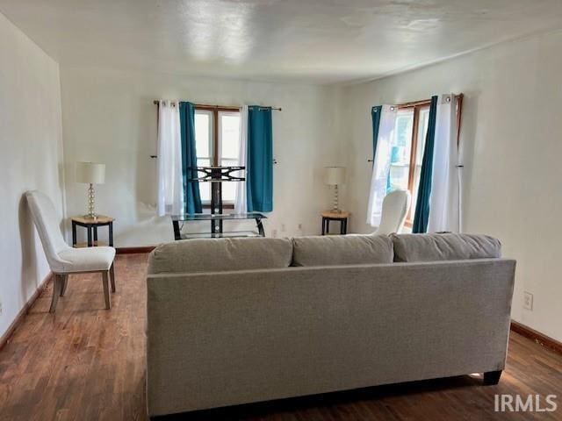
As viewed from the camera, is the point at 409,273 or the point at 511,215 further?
the point at 511,215

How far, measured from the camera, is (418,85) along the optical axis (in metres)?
4.88

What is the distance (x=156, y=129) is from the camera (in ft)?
18.8

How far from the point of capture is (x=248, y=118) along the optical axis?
5992 mm

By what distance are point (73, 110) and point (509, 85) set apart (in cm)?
481

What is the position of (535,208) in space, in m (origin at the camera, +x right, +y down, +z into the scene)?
(1.96, -0.02, 3.36)

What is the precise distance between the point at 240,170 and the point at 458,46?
3.06m

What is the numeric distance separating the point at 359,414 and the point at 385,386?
34 centimetres

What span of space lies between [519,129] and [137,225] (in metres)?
4.56

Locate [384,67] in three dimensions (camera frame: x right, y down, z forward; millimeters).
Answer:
(1132, -1575, 4785)

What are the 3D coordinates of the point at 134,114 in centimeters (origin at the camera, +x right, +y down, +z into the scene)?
(-189, -124, 562)

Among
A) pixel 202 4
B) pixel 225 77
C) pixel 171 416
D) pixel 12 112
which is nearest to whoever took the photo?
pixel 171 416

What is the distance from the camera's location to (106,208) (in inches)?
223

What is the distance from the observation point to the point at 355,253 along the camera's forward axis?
234cm

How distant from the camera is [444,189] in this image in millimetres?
4219

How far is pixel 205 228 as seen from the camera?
605cm

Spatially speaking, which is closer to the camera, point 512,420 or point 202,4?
point 512,420

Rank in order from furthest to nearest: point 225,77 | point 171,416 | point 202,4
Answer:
1. point 225,77
2. point 202,4
3. point 171,416

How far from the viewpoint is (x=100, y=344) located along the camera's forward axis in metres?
3.12

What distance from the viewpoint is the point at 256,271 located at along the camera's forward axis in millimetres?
2162

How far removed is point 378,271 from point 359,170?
13.3 feet

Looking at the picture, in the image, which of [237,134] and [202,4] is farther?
[237,134]

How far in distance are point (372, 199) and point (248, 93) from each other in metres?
2.27
